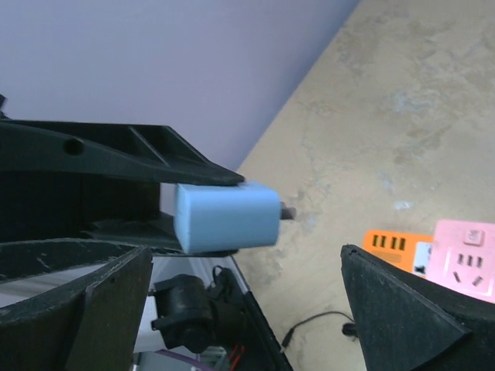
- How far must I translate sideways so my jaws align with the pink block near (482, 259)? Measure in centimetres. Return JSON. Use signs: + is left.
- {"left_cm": -17.5}
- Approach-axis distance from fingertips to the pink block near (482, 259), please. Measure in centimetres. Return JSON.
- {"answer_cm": 5.0}
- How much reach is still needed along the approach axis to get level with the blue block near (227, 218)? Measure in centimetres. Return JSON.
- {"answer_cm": 0.9}
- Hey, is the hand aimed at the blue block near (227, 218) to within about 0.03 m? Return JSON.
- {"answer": true}
